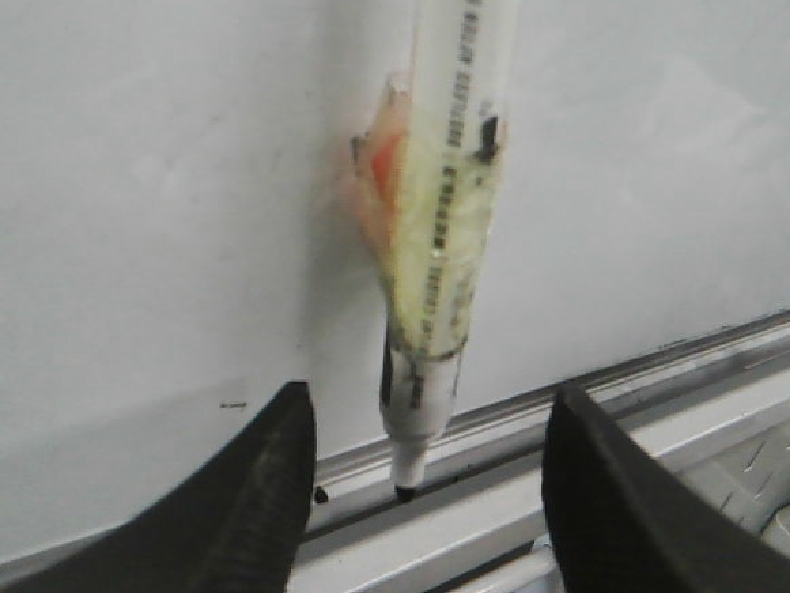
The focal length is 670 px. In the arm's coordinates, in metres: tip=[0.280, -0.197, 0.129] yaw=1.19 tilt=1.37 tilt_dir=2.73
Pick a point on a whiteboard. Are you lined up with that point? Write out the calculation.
Whiteboard: at (188, 83)
Spot straight below the gripper: (433, 430)
Gap right in the image ~ -0.042 m
Gap up in the image ~ 0.003 m
Image right, in the arm's axes = (cos(yaw), sin(yaw)) = (cos(1.19), sin(1.19)) = (0.372, 0.928)
Image up, in the arm's axes = (-sin(yaw), cos(yaw)) = (-0.928, 0.372)
Move = gap right * image right + gap up * image up = -0.042 * (0.372, 0.928) + 0.003 * (-0.928, 0.372) = (-0.018, -0.038) m
Target = tip + move = (0.280, -0.197) + (-0.018, -0.038) = (0.262, -0.235) m
Length of the move = sqrt((-0.018)**2 + (-0.038)**2) = 0.042 m
Lined up (within 0.02 m)? 0.042 >= 0.02, so no
